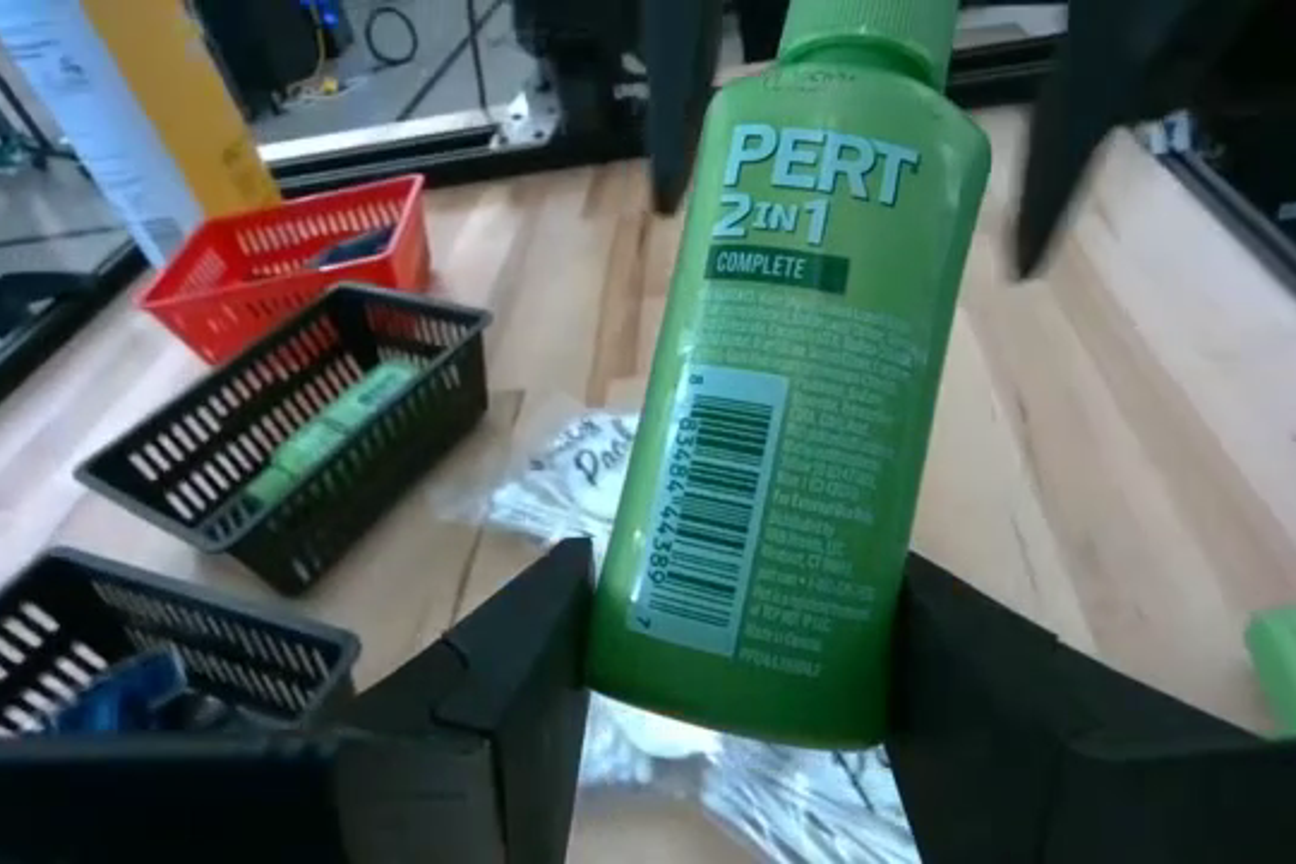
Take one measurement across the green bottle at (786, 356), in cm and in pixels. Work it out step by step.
Real span ≈ 3.3 cm
Opposite edges: (659, 333), (938, 385)
Span in the image = sqrt((938 - 659)^2 + (385 - 333)^2) = 284 px
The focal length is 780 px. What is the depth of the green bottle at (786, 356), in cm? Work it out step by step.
Distance = focal length * real span / span in the image = 780 * 3.3 / 284 = 9.1 cm
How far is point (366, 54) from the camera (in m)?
3.149
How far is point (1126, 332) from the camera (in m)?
0.350
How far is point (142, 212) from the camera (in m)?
0.533
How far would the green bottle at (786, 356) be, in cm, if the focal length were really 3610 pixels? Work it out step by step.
Distance = focal length * real span / span in the image = 3610 * 3.3 / 284 = 41.9 cm
